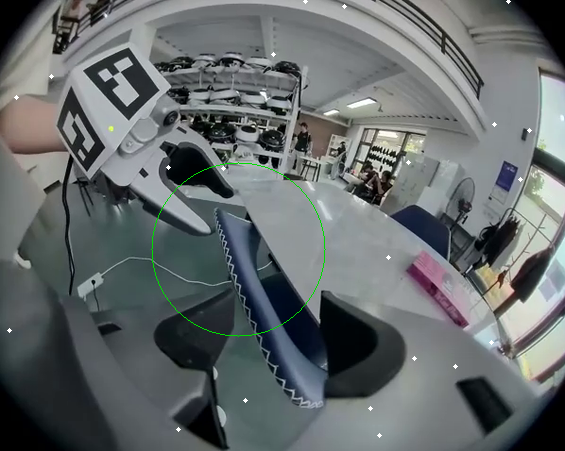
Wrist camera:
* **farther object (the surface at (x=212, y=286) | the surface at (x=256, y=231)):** the surface at (x=212, y=286)
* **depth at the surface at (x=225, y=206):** 186.0 cm
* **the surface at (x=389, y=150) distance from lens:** 418.0 cm
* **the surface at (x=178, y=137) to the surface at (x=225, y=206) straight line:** 187.1 cm
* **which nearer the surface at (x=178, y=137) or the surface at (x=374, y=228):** the surface at (x=178, y=137)
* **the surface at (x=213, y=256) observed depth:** 119.1 cm
